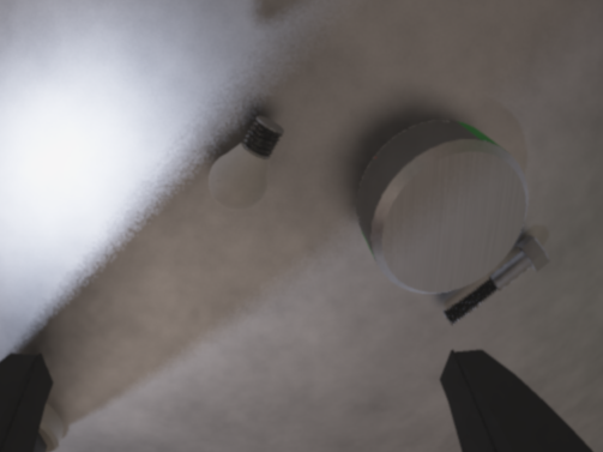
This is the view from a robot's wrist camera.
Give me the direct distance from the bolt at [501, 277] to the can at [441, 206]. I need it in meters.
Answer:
About 0.093m
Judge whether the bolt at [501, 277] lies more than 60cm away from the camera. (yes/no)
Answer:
No
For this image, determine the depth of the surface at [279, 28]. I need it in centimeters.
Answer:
About 18.5cm
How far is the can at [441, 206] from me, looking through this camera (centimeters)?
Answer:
About 20.2cm
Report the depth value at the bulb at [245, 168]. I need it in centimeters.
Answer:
About 19.1cm
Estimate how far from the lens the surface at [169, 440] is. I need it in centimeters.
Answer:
About 32.2cm
